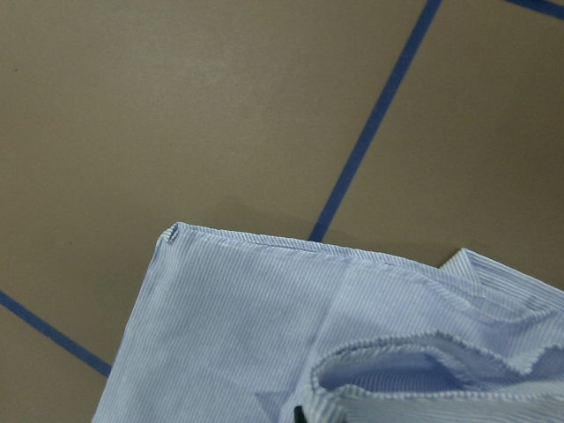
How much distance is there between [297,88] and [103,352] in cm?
26.2

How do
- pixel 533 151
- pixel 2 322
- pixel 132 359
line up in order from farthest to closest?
pixel 2 322
pixel 132 359
pixel 533 151

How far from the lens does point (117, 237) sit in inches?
13.23

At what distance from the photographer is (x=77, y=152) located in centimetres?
35.4

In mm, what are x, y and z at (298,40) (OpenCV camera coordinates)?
(12, -135, 325)

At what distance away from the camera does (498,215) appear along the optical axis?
0.282 m

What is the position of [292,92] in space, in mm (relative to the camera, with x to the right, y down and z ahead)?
(7, -92, 321)

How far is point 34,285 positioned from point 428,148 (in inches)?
13.44

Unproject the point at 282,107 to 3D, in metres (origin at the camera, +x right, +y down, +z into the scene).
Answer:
(-0.001, -0.081, 0.321)

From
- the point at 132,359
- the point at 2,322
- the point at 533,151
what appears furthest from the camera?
the point at 2,322

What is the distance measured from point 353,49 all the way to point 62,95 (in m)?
0.259

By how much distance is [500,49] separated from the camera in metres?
0.292

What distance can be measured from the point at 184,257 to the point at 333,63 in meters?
0.190

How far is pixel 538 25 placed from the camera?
28.8cm

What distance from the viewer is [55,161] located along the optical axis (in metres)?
0.358

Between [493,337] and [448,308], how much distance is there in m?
0.033

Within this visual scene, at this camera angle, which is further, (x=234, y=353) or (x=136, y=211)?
(x=136, y=211)

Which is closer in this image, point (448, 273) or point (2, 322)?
point (448, 273)

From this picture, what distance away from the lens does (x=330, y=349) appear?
28.7 cm

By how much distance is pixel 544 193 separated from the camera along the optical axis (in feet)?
0.909

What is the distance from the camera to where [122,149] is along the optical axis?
1.128 ft

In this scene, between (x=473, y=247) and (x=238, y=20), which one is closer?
(x=473, y=247)

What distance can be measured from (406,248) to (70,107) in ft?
1.015
